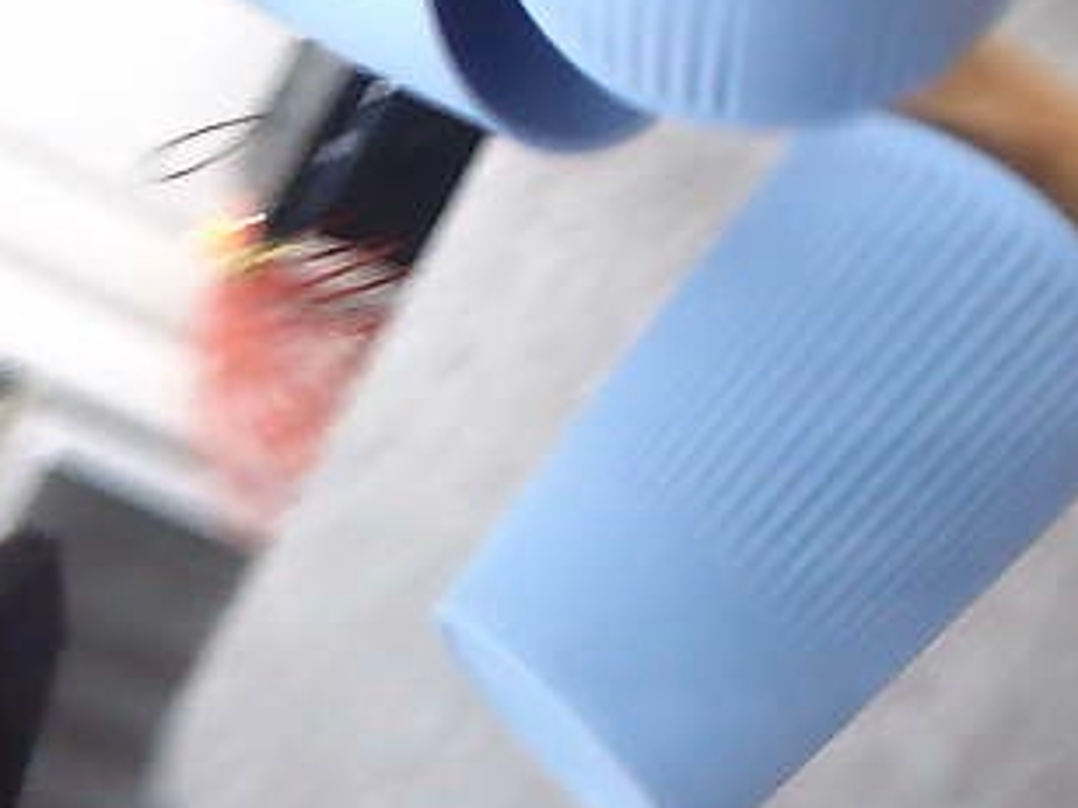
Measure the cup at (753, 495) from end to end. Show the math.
True size ≈ 12.0 cm
Edges: (511, 728), (1052, 211)
Apparent size = √((1052 - 511)² + (728 - 211)²) = 748 px
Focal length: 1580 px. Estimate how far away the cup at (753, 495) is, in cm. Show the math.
Distance from the camera = focal length · true size / apparent size = 1580 · 12.0 / 748 = 25.3 cm
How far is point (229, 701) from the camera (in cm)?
82.4
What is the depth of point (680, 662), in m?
0.23
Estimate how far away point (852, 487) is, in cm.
24.3
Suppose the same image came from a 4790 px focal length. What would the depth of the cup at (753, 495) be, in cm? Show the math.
Distance from the camera = focal length · true size / apparent size = 4790 · 12.0 / 748 = 76.8 cm
